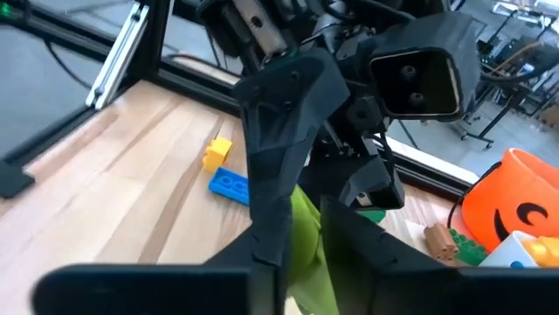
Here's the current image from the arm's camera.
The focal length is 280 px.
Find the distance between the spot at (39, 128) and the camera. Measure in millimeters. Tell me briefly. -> The distance from the camera to the spot at (39, 128) is 296 millimetres.
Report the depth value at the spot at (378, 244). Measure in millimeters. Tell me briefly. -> The spot at (378, 244) is at a depth of 68 millimetres.
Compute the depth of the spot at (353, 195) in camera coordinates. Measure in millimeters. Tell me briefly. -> In camera coordinates, the spot at (353, 195) has a depth of 166 millimetres.
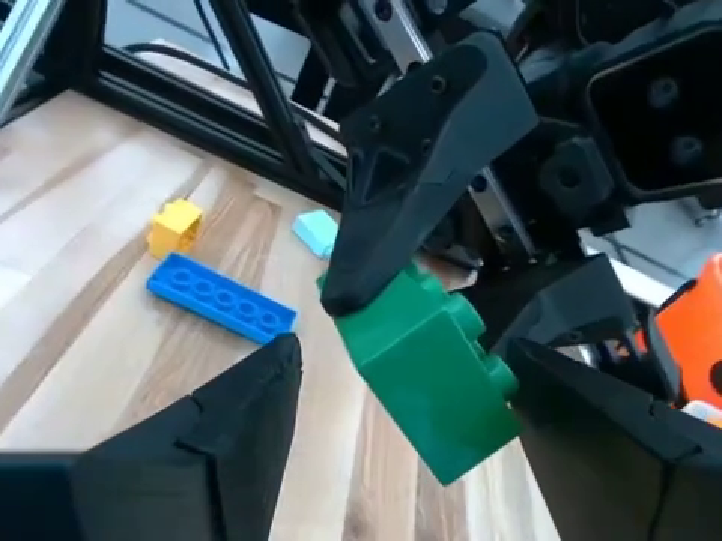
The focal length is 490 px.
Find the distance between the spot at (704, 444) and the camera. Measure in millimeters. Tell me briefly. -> The distance from the camera to the spot at (704, 444) is 61 millimetres.
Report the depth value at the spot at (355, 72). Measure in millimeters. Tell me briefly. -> The spot at (355, 72) is at a depth of 167 millimetres.
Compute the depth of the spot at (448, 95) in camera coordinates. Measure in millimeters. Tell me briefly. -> In camera coordinates, the spot at (448, 95) has a depth of 137 millimetres.
